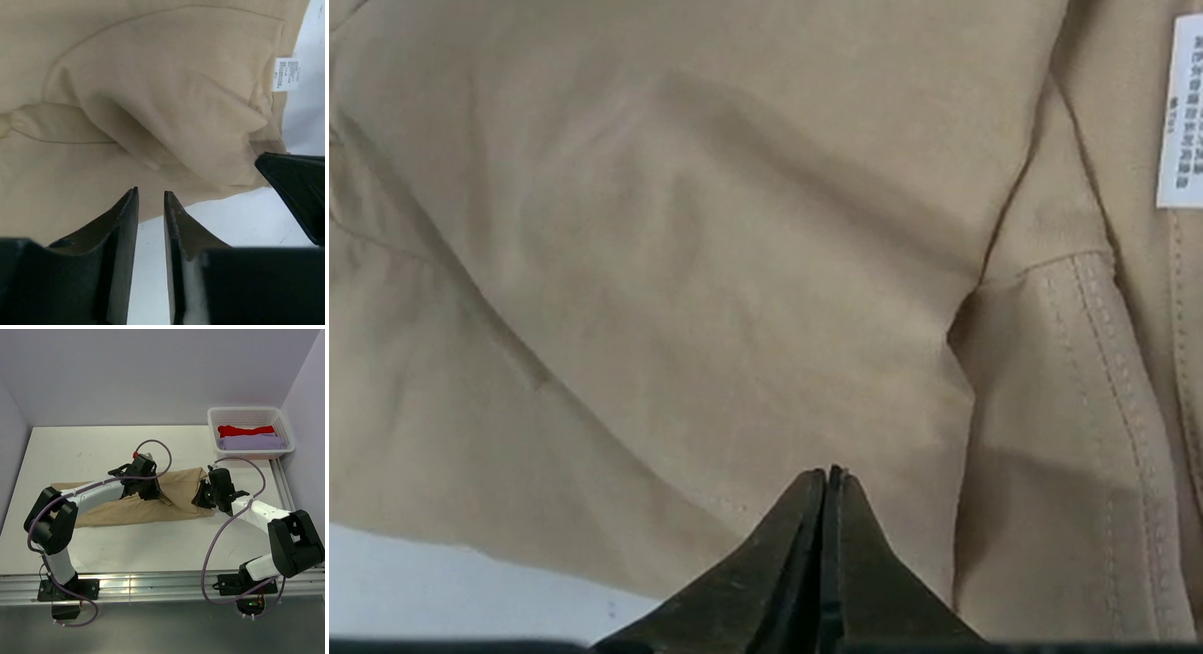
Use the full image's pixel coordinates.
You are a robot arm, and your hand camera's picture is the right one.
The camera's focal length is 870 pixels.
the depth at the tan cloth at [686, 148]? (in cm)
From where the picture was taken, the tan cloth at [686, 148] is about 19.0 centimeters away.
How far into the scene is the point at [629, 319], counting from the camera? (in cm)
The point at [629, 319] has a depth from the camera of 19.5 centimeters.
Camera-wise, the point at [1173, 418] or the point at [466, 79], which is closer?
Looking at the point at [1173, 418] and the point at [466, 79], the camera sits closer to the point at [1173, 418].
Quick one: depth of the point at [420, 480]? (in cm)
The camera is separated from the point at [420, 480] by 26.8 centimeters.
